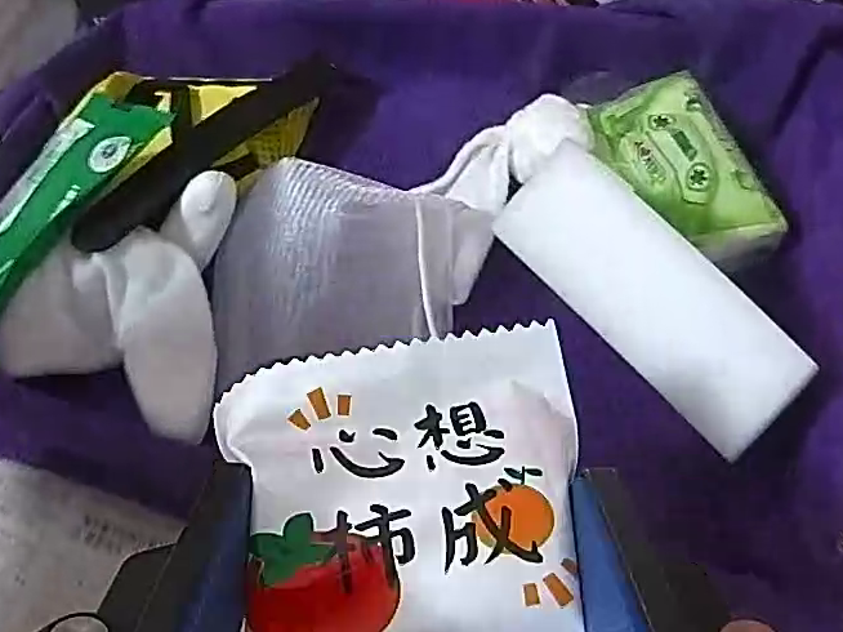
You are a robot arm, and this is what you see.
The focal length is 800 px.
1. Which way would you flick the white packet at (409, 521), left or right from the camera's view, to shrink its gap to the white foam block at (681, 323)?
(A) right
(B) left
(A) right
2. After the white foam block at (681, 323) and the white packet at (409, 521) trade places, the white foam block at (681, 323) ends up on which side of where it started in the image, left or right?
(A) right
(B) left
(B) left
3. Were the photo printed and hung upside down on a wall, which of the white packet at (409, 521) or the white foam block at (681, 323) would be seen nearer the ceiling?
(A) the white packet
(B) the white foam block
(A) the white packet
